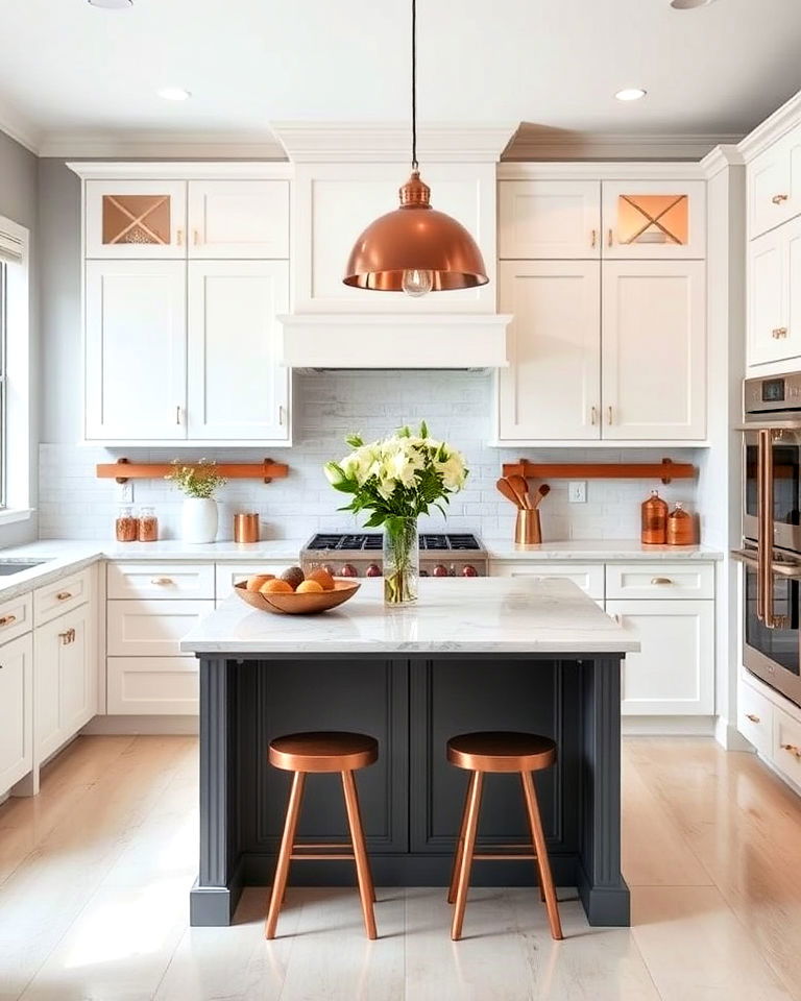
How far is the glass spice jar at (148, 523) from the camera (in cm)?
553.5
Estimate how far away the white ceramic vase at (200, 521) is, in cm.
541.0
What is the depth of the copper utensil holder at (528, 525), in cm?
541.0
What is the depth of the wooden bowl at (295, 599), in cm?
322.7
